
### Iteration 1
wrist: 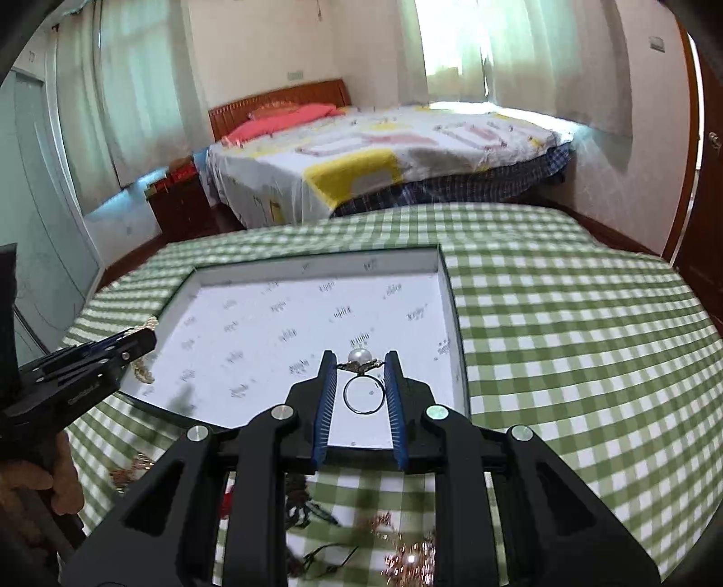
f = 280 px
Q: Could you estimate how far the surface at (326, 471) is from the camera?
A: about 16.1 cm
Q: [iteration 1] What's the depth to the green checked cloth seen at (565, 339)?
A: about 20.4 cm

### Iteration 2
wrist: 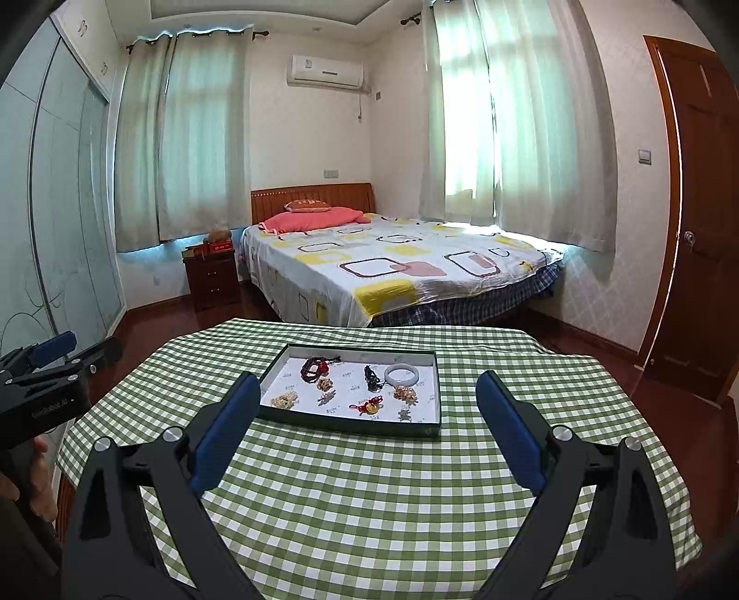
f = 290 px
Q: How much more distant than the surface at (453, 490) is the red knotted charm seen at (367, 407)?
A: about 16.7 cm
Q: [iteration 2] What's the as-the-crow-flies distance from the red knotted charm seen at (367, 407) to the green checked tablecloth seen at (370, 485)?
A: about 15.9 cm
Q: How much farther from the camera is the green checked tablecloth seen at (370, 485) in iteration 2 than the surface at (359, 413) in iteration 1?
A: 13.1 cm
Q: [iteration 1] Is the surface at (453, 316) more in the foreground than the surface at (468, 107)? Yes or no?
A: yes
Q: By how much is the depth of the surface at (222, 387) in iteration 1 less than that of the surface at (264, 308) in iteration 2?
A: 194.3 cm
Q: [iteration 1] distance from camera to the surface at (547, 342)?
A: about 20.8 cm
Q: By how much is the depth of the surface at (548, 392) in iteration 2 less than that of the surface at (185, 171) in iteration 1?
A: 120.9 cm
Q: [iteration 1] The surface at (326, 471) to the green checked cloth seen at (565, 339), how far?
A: about 23.1 cm
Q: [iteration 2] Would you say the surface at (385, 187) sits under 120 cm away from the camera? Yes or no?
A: no
